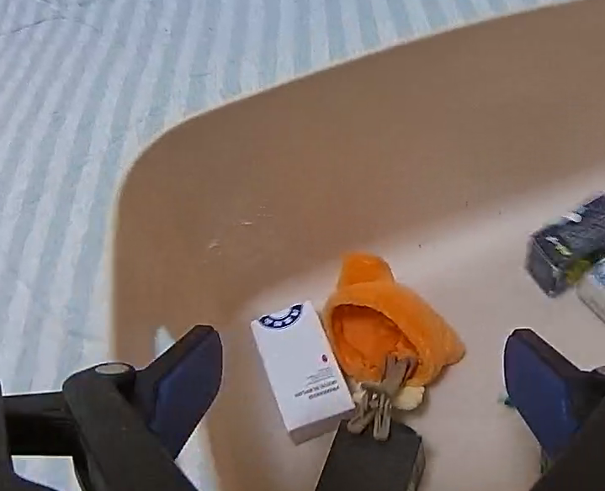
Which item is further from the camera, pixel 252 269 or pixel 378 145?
pixel 252 269

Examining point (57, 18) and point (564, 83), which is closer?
point (564, 83)

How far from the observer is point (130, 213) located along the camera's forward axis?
20.6 centimetres

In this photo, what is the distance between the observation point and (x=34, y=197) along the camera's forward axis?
1.181 feet

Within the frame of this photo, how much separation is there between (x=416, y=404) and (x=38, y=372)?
18.1 cm

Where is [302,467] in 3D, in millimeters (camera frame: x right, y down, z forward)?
(-1, 92, 250)

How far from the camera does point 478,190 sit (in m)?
0.288

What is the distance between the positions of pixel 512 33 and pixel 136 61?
11.39 inches

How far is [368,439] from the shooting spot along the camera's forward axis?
22.7 centimetres

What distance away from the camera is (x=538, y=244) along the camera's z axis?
0.270 metres

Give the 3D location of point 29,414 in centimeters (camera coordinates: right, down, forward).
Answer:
(-4.4, 2.7, 9.1)

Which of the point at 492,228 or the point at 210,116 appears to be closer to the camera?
the point at 210,116

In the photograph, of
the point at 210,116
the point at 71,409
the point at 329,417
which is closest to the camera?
the point at 71,409

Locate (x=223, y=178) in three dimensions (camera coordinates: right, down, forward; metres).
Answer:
(-0.030, -0.025, 0.237)

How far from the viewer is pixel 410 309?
251mm

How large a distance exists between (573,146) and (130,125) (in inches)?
10.46

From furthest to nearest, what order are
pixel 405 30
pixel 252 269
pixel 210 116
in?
pixel 405 30
pixel 252 269
pixel 210 116

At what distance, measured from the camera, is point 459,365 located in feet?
0.868

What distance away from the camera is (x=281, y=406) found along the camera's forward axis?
0.847ft

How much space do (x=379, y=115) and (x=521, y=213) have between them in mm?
103

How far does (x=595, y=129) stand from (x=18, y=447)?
281 millimetres

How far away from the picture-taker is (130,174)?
0.685ft
